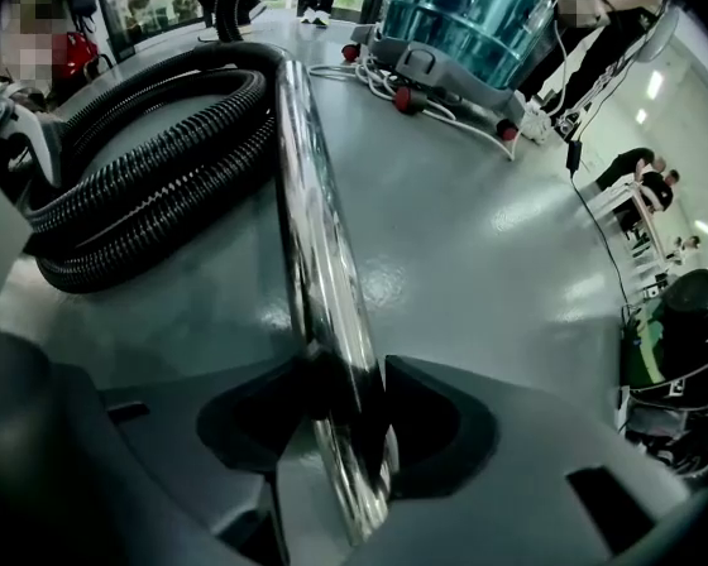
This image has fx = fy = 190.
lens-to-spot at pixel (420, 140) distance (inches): 10.3
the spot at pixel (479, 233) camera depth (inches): 8.8
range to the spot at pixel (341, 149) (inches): 8.6
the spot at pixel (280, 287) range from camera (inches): 6.0
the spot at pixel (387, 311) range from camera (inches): 6.7
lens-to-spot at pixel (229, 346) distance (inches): 5.2
